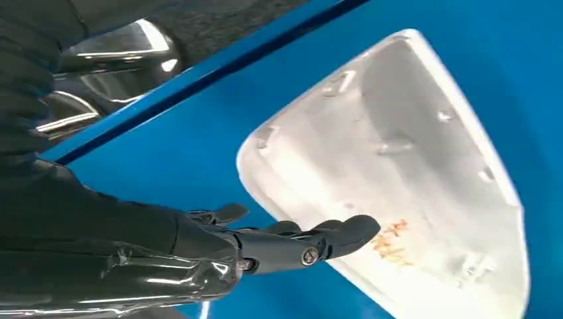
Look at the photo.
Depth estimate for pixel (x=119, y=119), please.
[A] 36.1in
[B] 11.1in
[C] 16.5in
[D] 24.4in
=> [B] 11.1in
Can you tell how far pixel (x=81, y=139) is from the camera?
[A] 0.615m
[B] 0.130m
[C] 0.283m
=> [C] 0.283m
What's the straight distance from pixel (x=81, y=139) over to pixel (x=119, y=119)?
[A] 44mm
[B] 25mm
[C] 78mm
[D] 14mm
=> [A] 44mm
